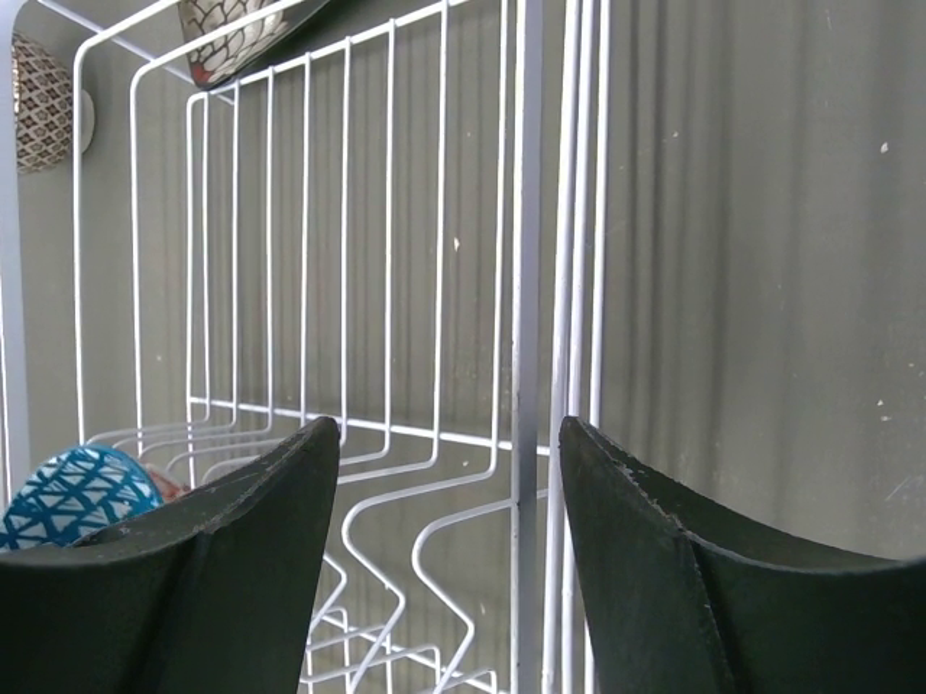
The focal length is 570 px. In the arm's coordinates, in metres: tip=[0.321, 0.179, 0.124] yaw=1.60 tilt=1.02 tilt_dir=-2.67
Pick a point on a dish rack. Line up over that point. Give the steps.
Dish rack: at (326, 275)
Spot straight below the gripper: (594, 402)
Gap right in the image ~ -0.158 m
Gap up in the image ~ 0.064 m
Image right, in the arm's axes = (cos(yaw), sin(yaw)) = (cos(1.60), sin(1.60)) = (-0.029, 1.000)
Image up, in the arm's axes = (-sin(yaw), cos(yaw)) = (-1.000, -0.029)
Move = gap right * image right + gap up * image up = -0.158 * (-0.029, 1.000) + 0.064 * (-1.000, -0.029) = (-0.059, -0.160) m
Target = tip + move = (0.321, 0.179) + (-0.059, -0.160) = (0.262, 0.019) m
Distance to move = sqrt((-0.059)**2 + (-0.160)**2) = 0.171 m
Lined up before moving (within 0.02 m)? 0.171 >= 0.02, so no
